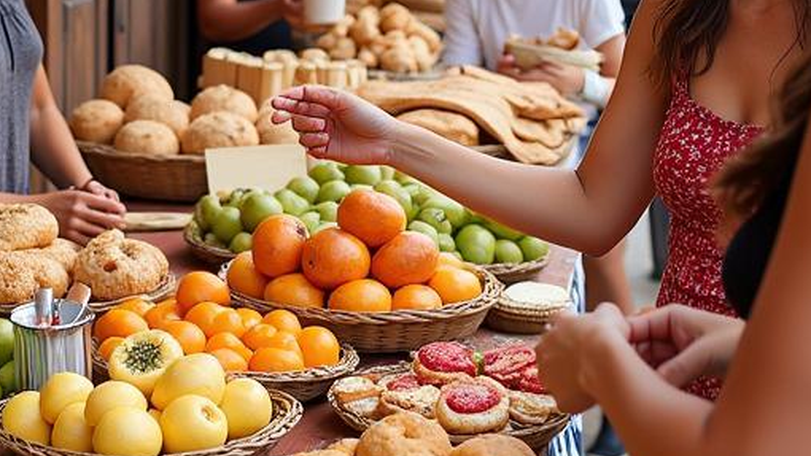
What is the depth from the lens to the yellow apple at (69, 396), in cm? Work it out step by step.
Opposite edges: (41, 413), (92, 383)
Physical span parallel to the image plane ~ 8.7 cm
Span in pixels = sqrt((92 - 41)**2 + (413 - 383)**2) = 59 px
Focal length ~ 1570 px
Depth = focal length * physical span / span in pixels = 1570 * 8.7 / 59 = 231.5 cm
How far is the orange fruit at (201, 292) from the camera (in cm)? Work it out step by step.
Opposite edges: (173, 295), (230, 295)
Physical span parallel to the image plane ~ 10.4 cm
Span in pixels = 230 - 173 = 57 px
Depth = focal length * physical span / span in pixels = 1570 * 10.4 / 57 = 286.5 cm
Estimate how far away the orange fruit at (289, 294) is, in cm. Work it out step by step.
Opposite edges: (262, 294), (324, 294)
Physical span parallel to the image plane ~ 11.9 cm
Span in pixels = 324 - 262 = 62 px
Depth = focal length * physical span / span in pixels = 1570 * 11.9 / 62 = 301.3 cm
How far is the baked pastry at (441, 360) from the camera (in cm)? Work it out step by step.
Opposite edges: (412, 369), (476, 354)
Physical span parallel to the image plane ~ 10.7 cm
Span in pixels = sqrt((476 - 412)**2 + (369 - 354)**2) = 66 px
Depth = focal length * physical span / span in pixels = 1570 * 10.7 / 66 = 254.5 cm
